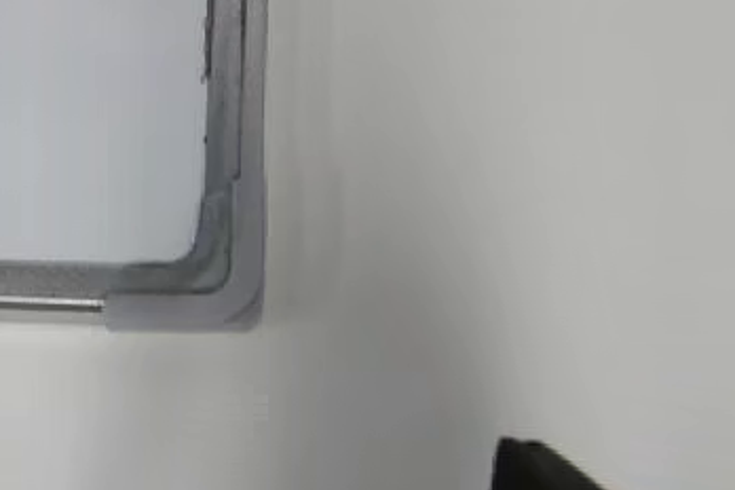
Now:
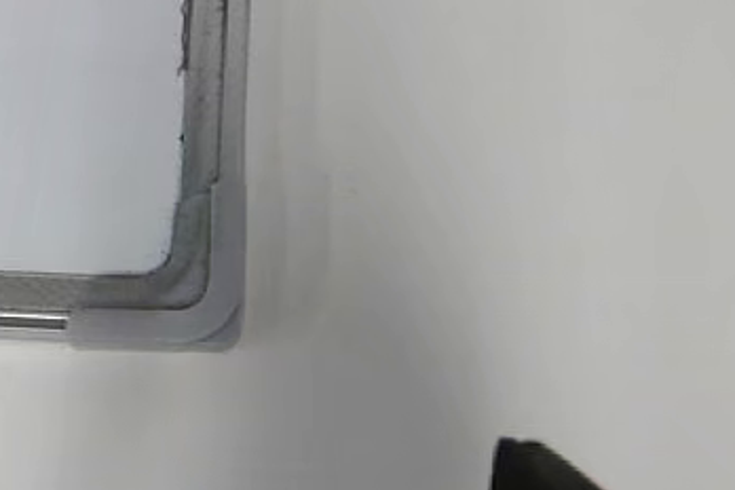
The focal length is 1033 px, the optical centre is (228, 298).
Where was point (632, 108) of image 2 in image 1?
[620, 105]
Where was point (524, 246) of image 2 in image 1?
[520, 233]
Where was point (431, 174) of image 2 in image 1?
[434, 168]
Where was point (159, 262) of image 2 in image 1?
[185, 252]
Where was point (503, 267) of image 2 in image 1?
[501, 253]
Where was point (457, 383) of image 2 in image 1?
[459, 359]
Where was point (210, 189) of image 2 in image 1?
[231, 185]
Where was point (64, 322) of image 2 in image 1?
[99, 306]
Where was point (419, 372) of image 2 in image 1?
[424, 350]
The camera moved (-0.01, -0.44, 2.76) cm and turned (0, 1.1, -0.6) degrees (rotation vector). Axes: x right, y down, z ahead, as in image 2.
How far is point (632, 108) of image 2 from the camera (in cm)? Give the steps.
Match in image 1: (620, 105)
Lens distortion: small
With the camera's turn undone = (620, 105) rotated by (0, -1.1, 0.6) degrees = (599, 110)
Parallax in x = 599 − 632 = -33 px
Pixels from centre = 599 − 228 = 371 px
Depth = (focal length × move right − pixels from centre × move ahead) / parallax = (1033 × (-0.01) − 371 × 2.76) / (-33) = (-10.33 − 1023.96) / (-33) = -1034.29 / (-33) = 31.3 cm
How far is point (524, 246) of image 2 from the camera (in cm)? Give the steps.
Match in image 1: (520, 233)
Lens distortion: small
With the camera's turn undone = (520, 233) rotated by (0, -1.1, 0.6) degrees = (499, 236)
Parallax in x = 499 − 524 = -25 px
Pixels from centre = 499 − 228 = 271 px
Depth = (focal length × move right − pixels from centre × move ahead) / parallax = (1033 × (-0.01) − 271 × 2.76) / (-25) = (-10.33 − 747.96) / (-25) = -758.29 / (-25) = 30.3 cm
